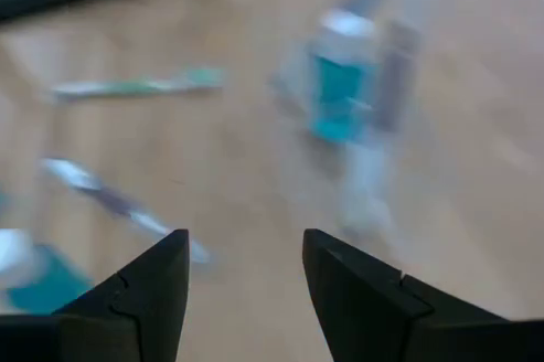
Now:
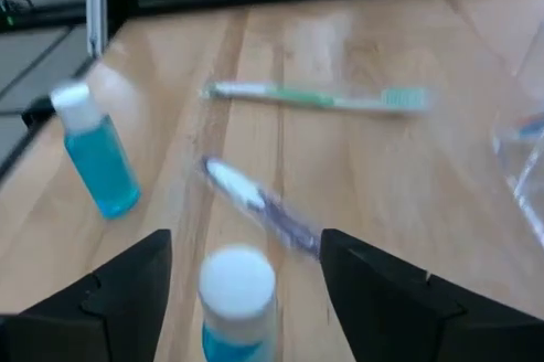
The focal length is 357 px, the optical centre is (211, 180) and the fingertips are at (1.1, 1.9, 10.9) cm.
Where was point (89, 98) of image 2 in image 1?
out of view
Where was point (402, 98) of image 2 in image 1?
[201, 76]
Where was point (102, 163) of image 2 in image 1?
out of view
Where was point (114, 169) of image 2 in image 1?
out of view
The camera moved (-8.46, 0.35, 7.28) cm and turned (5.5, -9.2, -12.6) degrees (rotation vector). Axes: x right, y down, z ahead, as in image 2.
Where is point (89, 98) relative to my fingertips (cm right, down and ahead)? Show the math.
Same point in image 1: out of view, so can't triangulate
Estimated depth ≈ 20.2 cm
Right of the camera = (x - centre x) × depth / focal length = (89 - 211) × 20.2 / 357 = -6.9 cm
Down from the camera = (y - centre y) × depth / focal length = (98 - 180) × 20.2 / 357 = -4.6 cm
From the fingertips = (right, down, depth) - fingertips = (-6.9, -4.6, 20.2) - (1.1, 1.9, 10.9) = (-8.0, -6.5, 9.3) cm
Would closing now pinch that exact spot? no
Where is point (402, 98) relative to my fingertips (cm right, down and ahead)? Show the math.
Same point in image 1: (201, 76)
Lens distortion: small
With the camera's turn undone = (201, 76) rotated by (-5.5, 9.2, 12.6) degrees = (277, 118)
Shift in x = 277 - 402 = -125 px
Pixels from centre = 277 - 211 = 66 px
Depth = (focal length × move right - pixels from centre × move ahead) / shift = (357 × (-8.46) - 66 × 7.28) / (-125) = (-3020.22 - 480.48) / (-125) = -3500.7 / (-125) = 28.0 cm
Right of the camera = (x - centre x) × depth / focal length = (402 - 211) × 28.0 / 357 = 15.0 cm
Down from the camera = (y - centre y) × depth / focal length = (98 - 180) × 28.0 / 357 = -6.4 cm
From the fingertips = (right, down, depth) - fingertips = (15.0, -6.4, 28.0) - (1.1, 1.9, 10.9) = (13.9, -8.3, 17.1) cm
Would closing now pinch that exact spot? no
